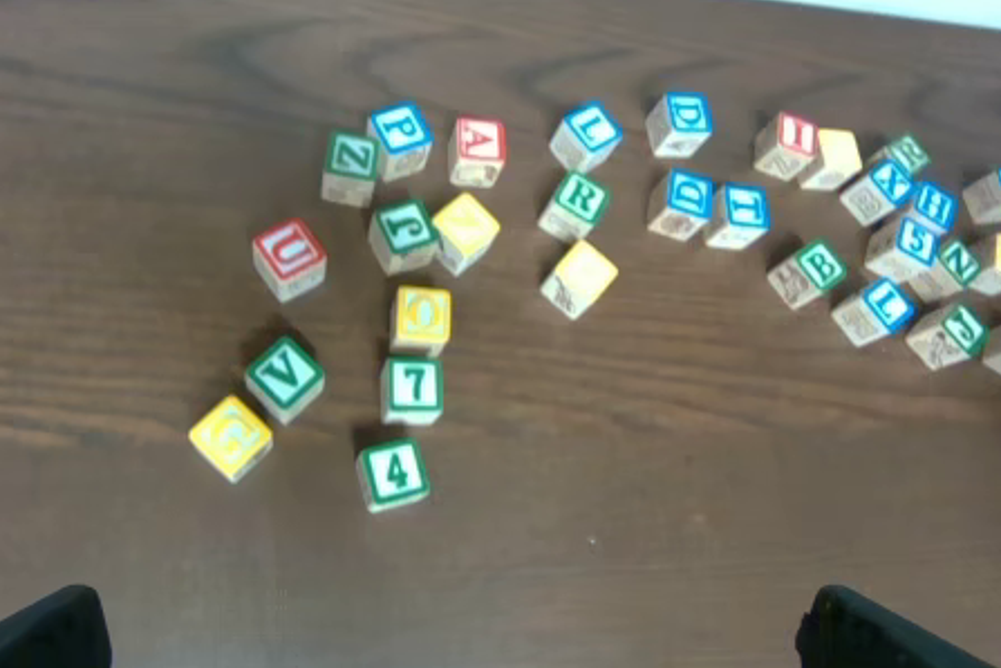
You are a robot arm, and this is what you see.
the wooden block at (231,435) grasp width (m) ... 0.034
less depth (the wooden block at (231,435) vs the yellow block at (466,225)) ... wooden block
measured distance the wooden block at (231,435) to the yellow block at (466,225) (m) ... 0.178
